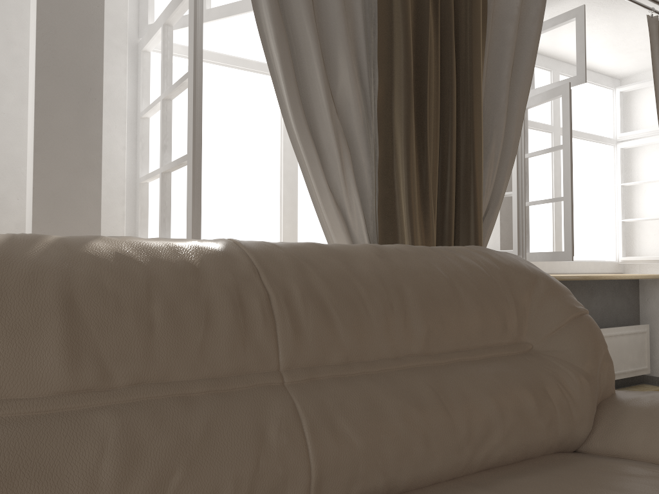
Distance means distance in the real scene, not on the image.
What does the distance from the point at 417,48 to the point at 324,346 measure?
1437 millimetres

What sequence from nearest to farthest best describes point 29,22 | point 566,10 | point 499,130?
point 29,22 → point 499,130 → point 566,10

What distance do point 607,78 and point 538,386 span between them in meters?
3.89

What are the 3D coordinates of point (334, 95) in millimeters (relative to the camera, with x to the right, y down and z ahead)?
(19, -526, 1980)

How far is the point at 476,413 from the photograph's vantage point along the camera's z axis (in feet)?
3.41

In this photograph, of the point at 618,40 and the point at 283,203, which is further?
the point at 618,40

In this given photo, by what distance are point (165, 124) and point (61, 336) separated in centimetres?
148

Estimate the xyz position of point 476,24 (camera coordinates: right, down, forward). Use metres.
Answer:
(0.56, -0.85, 2.19)

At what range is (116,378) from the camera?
2.60 feet

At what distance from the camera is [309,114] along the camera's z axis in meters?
1.94

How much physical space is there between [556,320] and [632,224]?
11.4 feet

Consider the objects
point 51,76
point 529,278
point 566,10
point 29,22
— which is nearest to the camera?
point 529,278

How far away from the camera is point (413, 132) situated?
1938 mm

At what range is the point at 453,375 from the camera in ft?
3.54

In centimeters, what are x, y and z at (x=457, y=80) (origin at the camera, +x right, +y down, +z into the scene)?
(49, -64, 219)

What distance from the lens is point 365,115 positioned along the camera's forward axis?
6.55 feet

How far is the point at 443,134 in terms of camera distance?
215 centimetres

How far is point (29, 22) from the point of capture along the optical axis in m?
2.09

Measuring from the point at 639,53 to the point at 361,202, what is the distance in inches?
115

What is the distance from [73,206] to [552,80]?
10.9ft

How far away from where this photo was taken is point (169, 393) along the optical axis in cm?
81

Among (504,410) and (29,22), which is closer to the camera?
(504,410)

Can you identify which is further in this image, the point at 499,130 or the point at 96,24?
the point at 499,130
